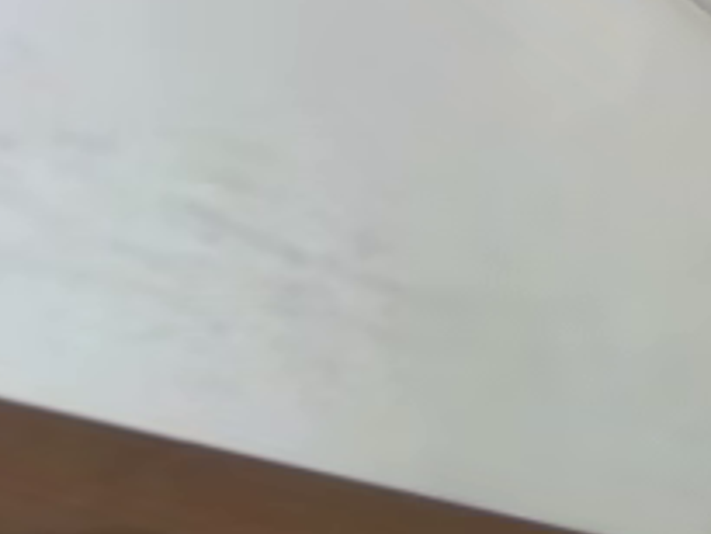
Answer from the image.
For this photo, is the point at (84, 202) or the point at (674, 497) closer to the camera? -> the point at (84, 202)
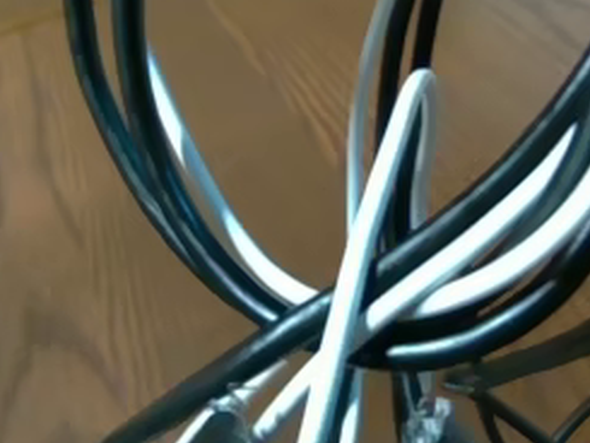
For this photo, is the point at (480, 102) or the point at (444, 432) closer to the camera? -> the point at (444, 432)
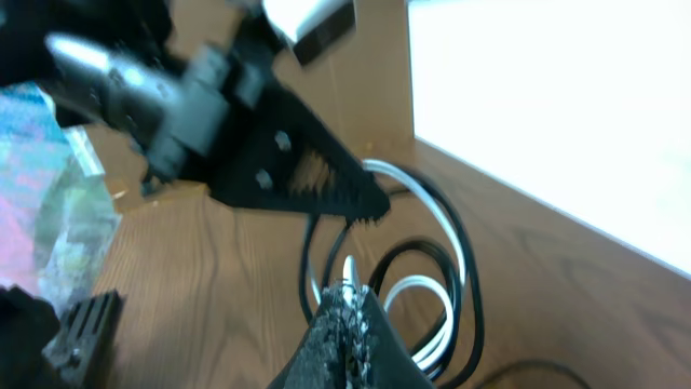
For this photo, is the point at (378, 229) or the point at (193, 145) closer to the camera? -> the point at (193, 145)
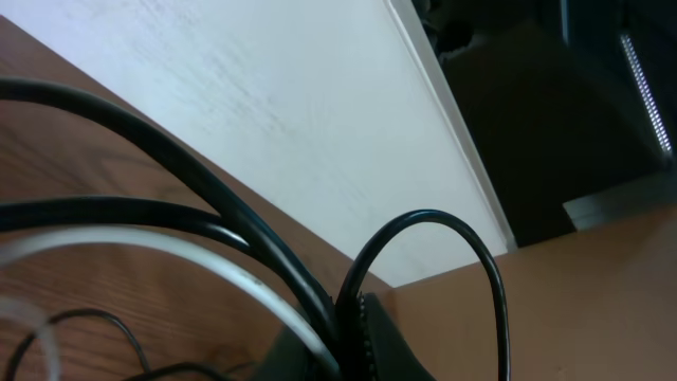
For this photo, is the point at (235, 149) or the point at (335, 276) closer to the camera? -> the point at (235, 149)
